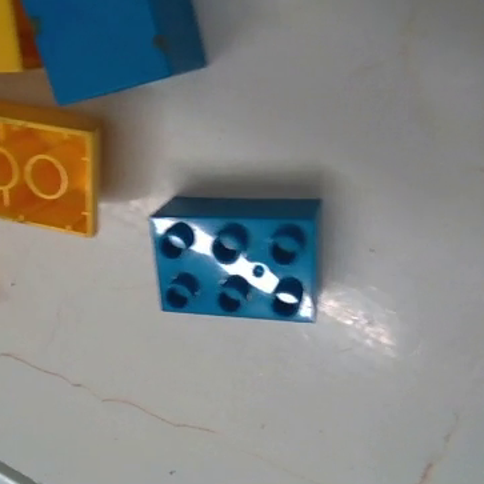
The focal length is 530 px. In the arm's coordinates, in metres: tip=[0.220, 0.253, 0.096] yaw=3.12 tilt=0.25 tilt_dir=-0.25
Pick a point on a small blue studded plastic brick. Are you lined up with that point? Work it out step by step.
Small blue studded plastic brick: at (235, 258)
Spot straight below the gripper: (282, 305)
Offset right in the picture ≈ -0.014 m
Offset up in the picture ≈ 0.012 m
Picture right, in the arm's axes = (cos(yaw), sin(yaw)) = (cos(3.12), sin(3.12)) = (-1.000, 0.022)
Picture up, in the arm's axes = (-sin(yaw), cos(yaw)) = (-0.022, -1.000)
Move = offset right × picture right + offset up × picture up = -0.014 × (-1.000, 0.022) + 0.012 × (-0.022, -1.000) = (0.014, -0.012) m
Target = tip + move = (0.220, 0.253) + (0.014, -0.012) = (0.234, 0.241) m
Length of the move = √(0.014² + (-0.012)²) = 0.018 m
Lined up (within 0.02 m)? 0.018 < 0.02, so yes
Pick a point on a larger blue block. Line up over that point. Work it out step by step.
Larger blue block: at (99, 18)
Spot straight below the gripper: (282, 305)
Offset right in the picture ≈ -0.044 m
Offset up in the picture ≈ 0.073 m
Picture right, in the arm's axes = (cos(yaw), sin(yaw)) = (cos(3.12), sin(3.12)) = (-1.000, 0.022)
Picture up, in the arm's axes = (-sin(yaw), cos(yaw)) = (-0.022, -1.000)
Move = offset right × picture right + offset up × picture up = -0.044 × (-1.000, 0.022) + 0.073 × (-0.022, -1.000) = (0.042, -0.074) m
Target = tip + move = (0.220, 0.253) + (0.042, -0.074) = (0.262, 0.179) m
Length of the move = √(0.042² + (-0.074)²) = 0.085 m
Lined up before moving (within 0.02 m)? 0.085 ≥ 0.02, so no
